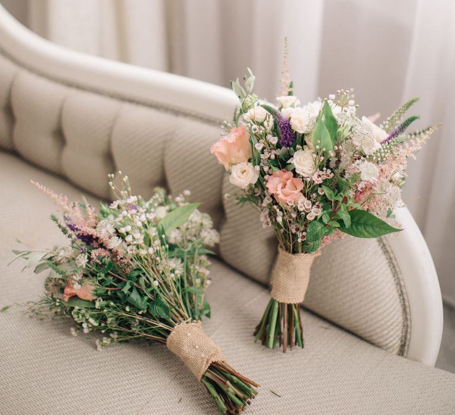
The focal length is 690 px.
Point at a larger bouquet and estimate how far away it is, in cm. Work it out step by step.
Location: (313, 183)
Opposite edges: (273, 347), (337, 91)
Span in the image = √((337 - 273)² + (347 - 91)²) = 264 px
Actual span ≈ 34.9 cm
Depth = focal length × actual span / span in the image = 690 × 34.9 / 264 = 91.2 cm
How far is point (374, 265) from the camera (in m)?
1.057
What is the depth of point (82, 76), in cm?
138.7
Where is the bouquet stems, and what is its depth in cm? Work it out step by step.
Location: (228, 388)
Opposite edges: (207, 369), (248, 404)
Span in the image = √((248 - 207)² + (404 - 369)²) = 54 px
Actual span ≈ 7.5 cm
Depth = focal length × actual span / span in the image = 690 × 7.5 / 54 = 95.8 cm
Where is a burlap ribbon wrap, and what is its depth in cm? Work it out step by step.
Location: (194, 347)
Opposite edges: (174, 327), (210, 364)
Span in the image = √((210 - 174)² + (364 - 327)²) = 52 px
Actual span ≈ 7.4 cm
Depth = focal length × actual span / span in the image = 690 × 7.4 / 52 = 98.2 cm
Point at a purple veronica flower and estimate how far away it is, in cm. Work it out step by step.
Location: (282, 127)
Opposite edges: (268, 105), (291, 145)
Span in the image = √((291 - 268)² + (145 - 105)²) = 46 px
Actual span ≈ 6.0 cm
Depth = focal length × actual span / span in the image = 690 × 6.0 / 46 = 90.0 cm
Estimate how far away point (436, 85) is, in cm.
135.6
